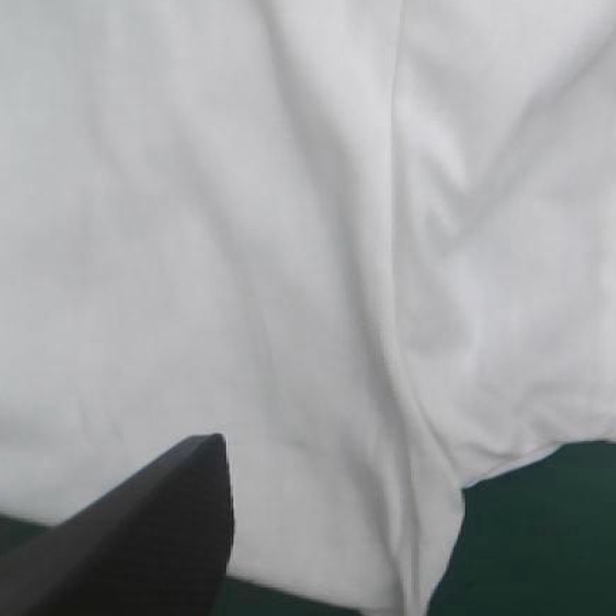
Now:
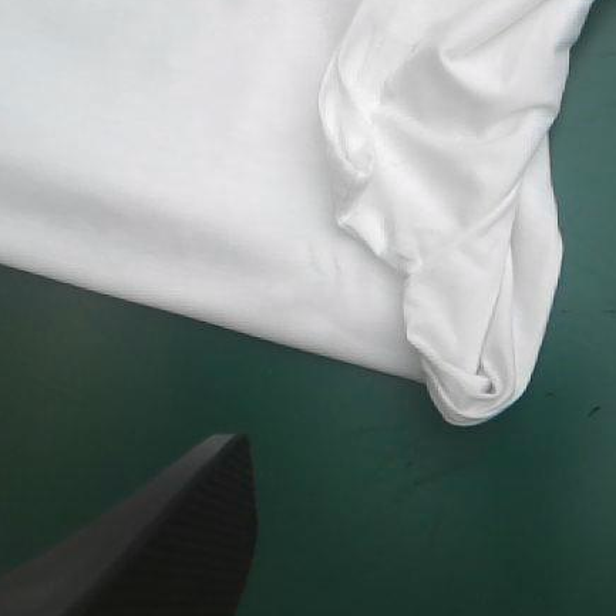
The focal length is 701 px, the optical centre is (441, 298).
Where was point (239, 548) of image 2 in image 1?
on the gripper
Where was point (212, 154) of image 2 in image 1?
out of view
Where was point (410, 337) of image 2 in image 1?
hidden
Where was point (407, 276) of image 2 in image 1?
hidden
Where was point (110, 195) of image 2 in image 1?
out of view
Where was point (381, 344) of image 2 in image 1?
hidden
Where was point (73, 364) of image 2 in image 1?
out of view
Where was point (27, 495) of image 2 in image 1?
out of view
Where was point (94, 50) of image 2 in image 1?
out of view
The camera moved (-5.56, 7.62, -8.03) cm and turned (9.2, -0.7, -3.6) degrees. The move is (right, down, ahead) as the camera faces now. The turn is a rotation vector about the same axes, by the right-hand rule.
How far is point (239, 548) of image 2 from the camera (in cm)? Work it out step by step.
In image 1: it moves with the camera, so can't triangulate
Depth by eye ≈ 11.4 cm
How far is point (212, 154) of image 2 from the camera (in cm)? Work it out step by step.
In image 1: out of view, so can't triangulate
Depth by eye ≈ 29.6 cm
